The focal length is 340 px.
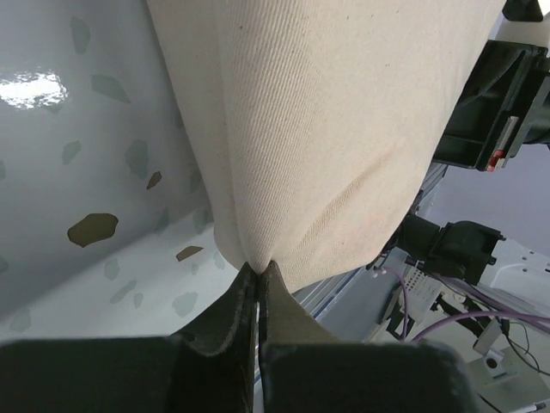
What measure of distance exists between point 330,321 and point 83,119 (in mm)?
475

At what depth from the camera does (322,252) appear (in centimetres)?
16.8

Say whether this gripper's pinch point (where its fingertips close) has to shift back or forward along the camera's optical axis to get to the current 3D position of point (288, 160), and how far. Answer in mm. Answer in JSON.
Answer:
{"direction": "back", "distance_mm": 33}

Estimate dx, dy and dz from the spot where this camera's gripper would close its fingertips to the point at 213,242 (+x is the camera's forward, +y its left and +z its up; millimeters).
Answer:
(47, 31, 5)

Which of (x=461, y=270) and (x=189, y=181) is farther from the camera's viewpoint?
(x=461, y=270)

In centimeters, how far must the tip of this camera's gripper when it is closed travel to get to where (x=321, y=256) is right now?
3.6

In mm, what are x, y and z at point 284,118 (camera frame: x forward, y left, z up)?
(106, -1, 29)

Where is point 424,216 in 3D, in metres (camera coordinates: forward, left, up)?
(0.828, -0.358, -0.017)

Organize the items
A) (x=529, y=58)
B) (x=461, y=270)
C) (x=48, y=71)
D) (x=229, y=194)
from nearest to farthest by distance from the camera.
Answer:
(x=48, y=71) < (x=229, y=194) < (x=529, y=58) < (x=461, y=270)

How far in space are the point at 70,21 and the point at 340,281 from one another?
43.1 centimetres

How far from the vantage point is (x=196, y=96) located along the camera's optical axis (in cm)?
11.8

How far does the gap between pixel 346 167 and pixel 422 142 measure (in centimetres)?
7.0

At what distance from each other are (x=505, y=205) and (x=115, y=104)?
0.82 meters

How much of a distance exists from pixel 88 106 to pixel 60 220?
0.04m

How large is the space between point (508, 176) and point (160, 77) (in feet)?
2.57

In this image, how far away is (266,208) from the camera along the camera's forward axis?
12.2 cm

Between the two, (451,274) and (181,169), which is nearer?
(181,169)

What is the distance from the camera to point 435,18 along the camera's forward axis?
14.3 cm

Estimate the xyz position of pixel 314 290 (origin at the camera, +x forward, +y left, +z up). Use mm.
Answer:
(389, -39, -94)

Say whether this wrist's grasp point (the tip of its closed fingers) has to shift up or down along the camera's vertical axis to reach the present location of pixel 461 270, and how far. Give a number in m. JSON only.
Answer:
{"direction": "down", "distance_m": 0.065}

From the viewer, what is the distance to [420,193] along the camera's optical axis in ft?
2.03

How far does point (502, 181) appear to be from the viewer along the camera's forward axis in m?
0.71

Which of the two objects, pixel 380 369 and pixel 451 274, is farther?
pixel 451 274

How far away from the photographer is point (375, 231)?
203mm

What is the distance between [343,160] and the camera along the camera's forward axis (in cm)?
14.3

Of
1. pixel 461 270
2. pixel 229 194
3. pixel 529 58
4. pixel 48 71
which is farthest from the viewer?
pixel 461 270

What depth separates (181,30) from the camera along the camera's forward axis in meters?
0.11
